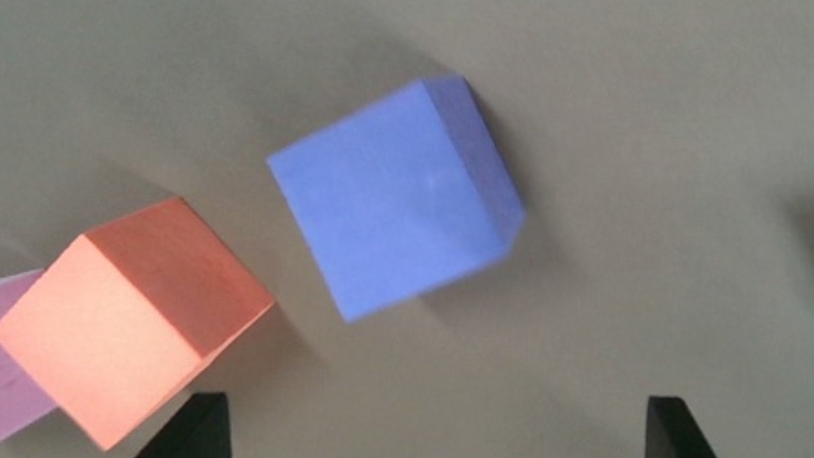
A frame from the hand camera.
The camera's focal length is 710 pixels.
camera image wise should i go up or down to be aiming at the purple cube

up

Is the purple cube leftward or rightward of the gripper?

left

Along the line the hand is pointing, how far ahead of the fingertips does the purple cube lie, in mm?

approx. 65 millimeters

